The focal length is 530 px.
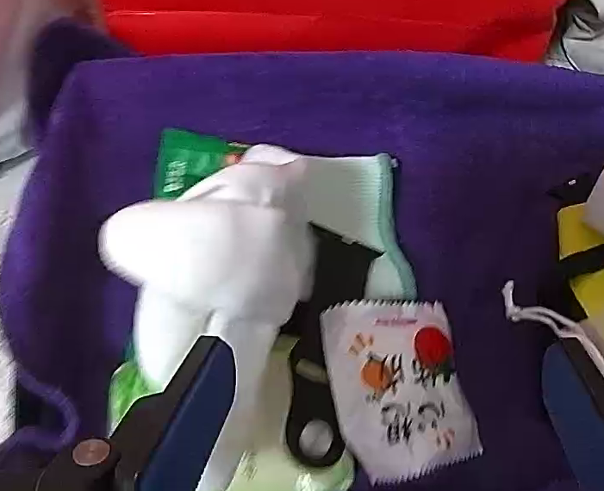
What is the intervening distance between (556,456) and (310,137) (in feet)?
0.58

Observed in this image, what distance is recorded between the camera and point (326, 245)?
204 millimetres

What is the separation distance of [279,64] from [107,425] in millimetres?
165

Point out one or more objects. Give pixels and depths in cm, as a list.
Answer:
- purple towel (467, 136): 24.9 cm
- tomato (432, 350): 18.8 cm

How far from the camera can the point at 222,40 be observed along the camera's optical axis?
23.1cm

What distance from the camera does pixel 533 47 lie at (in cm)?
24.0

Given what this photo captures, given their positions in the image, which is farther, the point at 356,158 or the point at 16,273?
the point at 356,158

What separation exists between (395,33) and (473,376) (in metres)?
0.15

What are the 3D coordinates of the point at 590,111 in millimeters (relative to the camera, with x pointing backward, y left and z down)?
(-250, -155, -72)

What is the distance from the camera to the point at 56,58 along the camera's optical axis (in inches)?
8.52

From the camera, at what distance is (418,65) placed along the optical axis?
23.2 centimetres

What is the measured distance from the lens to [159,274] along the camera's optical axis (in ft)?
0.42

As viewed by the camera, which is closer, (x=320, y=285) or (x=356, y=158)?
(x=320, y=285)

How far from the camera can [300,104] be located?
9.26 inches

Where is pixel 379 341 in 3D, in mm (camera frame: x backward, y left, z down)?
(-178, -26, 33)

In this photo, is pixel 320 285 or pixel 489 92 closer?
pixel 320 285

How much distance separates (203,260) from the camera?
0.420ft

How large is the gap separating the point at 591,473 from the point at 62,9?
26.8cm
